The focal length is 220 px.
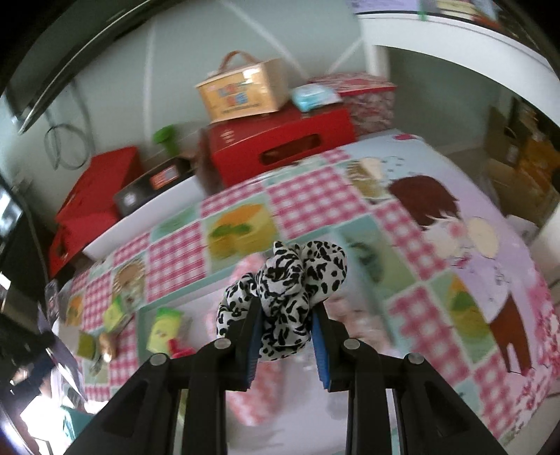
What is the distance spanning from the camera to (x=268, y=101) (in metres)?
0.422

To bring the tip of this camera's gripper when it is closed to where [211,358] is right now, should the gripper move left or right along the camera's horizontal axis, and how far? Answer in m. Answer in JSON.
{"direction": "left", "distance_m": 0.027}

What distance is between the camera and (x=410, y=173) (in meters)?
0.294

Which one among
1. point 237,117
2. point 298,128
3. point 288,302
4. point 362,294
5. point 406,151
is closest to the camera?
point 288,302

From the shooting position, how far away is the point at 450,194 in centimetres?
25.1

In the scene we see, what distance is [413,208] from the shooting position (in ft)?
0.866

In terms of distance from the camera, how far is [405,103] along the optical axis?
2.112 feet

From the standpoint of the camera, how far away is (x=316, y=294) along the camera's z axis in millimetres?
107

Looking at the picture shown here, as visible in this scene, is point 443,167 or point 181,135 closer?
point 443,167

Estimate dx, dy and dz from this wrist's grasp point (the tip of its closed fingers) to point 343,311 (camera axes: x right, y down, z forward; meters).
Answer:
(0.052, 0.022, 0.054)

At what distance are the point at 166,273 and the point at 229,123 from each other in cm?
43.1

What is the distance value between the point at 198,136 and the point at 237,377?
70.7 centimetres

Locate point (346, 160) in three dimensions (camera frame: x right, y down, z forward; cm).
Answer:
(11.3, -15.6, 35.5)

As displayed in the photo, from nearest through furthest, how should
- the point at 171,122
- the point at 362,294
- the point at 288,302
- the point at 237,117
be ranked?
1. the point at 288,302
2. the point at 362,294
3. the point at 237,117
4. the point at 171,122

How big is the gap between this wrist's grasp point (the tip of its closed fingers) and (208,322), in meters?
0.144

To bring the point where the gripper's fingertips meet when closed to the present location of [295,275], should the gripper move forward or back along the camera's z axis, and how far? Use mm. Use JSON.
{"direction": "back", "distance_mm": 26}

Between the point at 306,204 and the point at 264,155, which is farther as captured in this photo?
the point at 264,155

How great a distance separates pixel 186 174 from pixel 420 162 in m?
0.455

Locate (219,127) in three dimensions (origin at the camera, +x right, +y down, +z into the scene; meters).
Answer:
(-0.175, -0.326, 0.505)

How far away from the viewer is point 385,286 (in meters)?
0.221

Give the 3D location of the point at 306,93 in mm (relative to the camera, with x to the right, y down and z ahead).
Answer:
(53, -370, 421)

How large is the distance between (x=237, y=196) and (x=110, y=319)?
1.045ft

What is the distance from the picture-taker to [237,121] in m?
0.493

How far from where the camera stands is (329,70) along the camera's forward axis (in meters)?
0.521

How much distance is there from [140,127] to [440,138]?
1.342 metres

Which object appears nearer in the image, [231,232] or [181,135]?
[231,232]

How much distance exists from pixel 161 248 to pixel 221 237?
0.129 m
